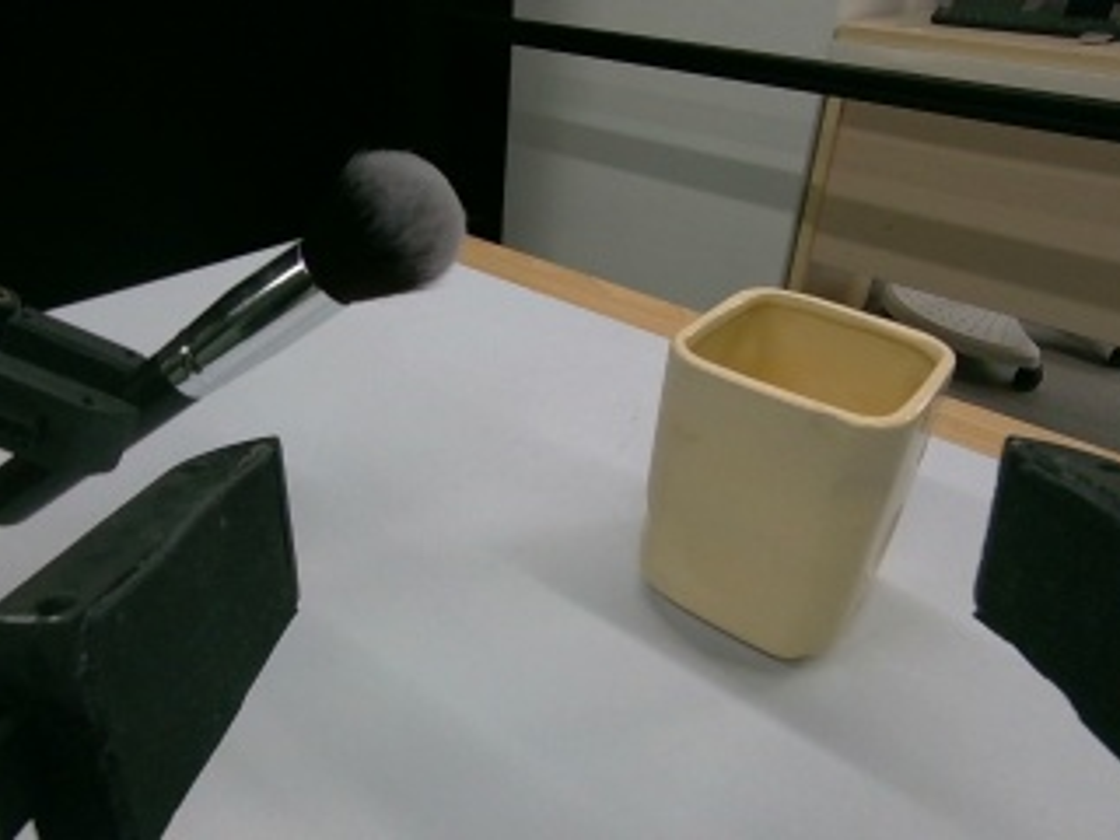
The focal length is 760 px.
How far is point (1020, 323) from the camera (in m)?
1.83
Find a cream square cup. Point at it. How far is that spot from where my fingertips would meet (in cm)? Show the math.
Where the fingertips would meet: pixel (629, 463), depth ≈ 11.2 cm
Cream square cup: pixel (768, 341), depth ≈ 30.4 cm
Ahead = object depth - fingertip depth = 30.4 - 11.2 = 19.2 cm
Right of the fingertips ≈ 7.1 cm
Down from the fingertips ≈ -3.8 cm
Distance = √(ahead² + right² + down²) = √(19.2² + 7.1² + (-3.8)²) = 20.8 cm
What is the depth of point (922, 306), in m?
1.84
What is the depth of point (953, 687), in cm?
27.5
